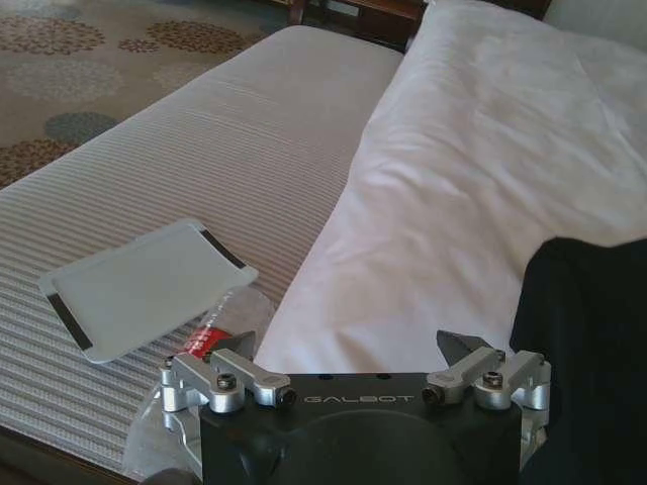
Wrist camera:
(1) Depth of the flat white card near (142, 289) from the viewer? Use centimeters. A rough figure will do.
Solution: 44 cm
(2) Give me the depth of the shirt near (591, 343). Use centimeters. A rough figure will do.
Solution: 27 cm
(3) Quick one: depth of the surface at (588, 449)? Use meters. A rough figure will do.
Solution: 0.22 m
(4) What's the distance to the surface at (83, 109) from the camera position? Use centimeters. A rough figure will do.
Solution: 156 cm
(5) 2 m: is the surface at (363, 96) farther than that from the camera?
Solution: no
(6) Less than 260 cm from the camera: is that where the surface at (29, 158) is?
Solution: yes
